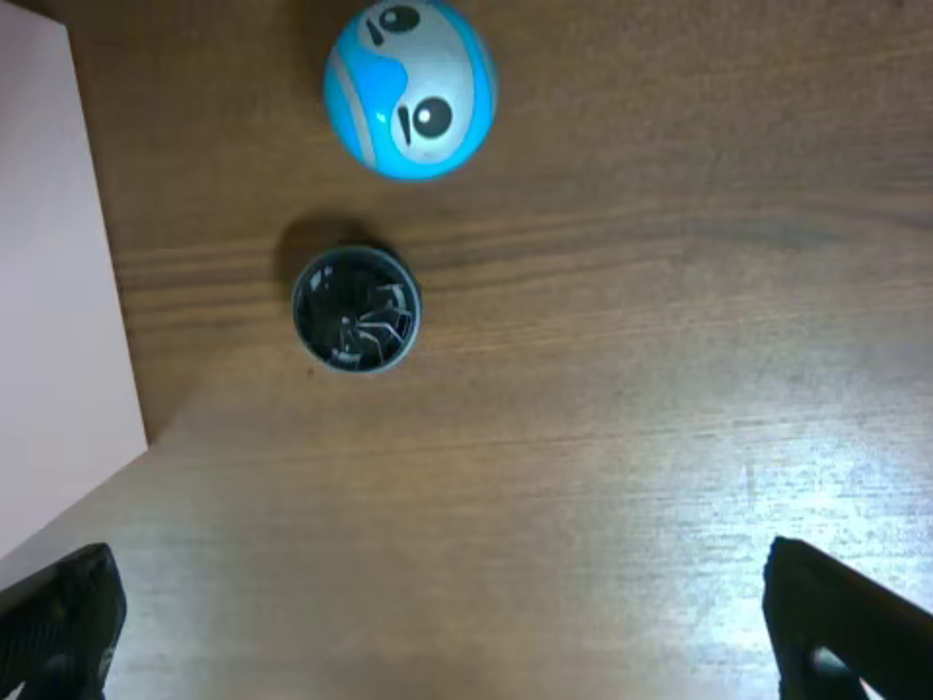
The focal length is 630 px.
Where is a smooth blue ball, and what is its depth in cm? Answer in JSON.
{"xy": [413, 74], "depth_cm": 19.4}
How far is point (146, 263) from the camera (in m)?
0.281
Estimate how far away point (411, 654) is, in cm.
31.6
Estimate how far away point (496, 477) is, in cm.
28.9
